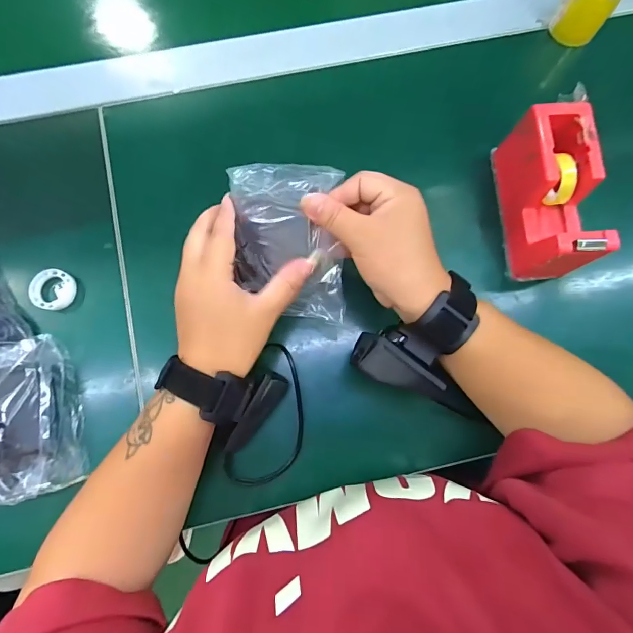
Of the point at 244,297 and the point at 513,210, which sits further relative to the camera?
the point at 513,210

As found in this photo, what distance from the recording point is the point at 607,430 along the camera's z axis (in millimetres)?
271

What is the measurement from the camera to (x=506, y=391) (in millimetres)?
309

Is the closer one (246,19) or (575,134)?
(575,134)

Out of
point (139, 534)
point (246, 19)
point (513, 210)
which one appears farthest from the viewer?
point (246, 19)

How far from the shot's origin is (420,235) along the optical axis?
0.904 feet

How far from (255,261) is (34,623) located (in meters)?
0.257

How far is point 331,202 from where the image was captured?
275mm

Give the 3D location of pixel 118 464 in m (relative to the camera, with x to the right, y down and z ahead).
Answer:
(-0.133, 0.100, 0.279)

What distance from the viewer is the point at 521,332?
0.300 meters

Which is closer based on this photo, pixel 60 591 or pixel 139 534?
pixel 60 591

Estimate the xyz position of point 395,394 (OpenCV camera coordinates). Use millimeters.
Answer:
(69, 67, 349)

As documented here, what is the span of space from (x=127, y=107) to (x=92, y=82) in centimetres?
4.8

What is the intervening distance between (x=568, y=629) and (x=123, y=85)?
0.544 meters

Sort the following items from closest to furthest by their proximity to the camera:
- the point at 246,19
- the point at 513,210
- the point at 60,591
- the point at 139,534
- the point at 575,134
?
1. the point at 60,591
2. the point at 139,534
3. the point at 575,134
4. the point at 513,210
5. the point at 246,19

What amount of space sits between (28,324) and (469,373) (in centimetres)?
37.8

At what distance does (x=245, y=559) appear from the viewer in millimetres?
259

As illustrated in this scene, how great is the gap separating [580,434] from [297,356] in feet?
0.725

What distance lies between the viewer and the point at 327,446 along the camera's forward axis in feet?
1.197

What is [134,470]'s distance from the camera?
0.277 meters

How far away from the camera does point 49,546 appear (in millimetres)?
277

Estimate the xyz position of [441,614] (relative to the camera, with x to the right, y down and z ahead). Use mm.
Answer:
(60, 141, 194)

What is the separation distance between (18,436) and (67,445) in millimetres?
40
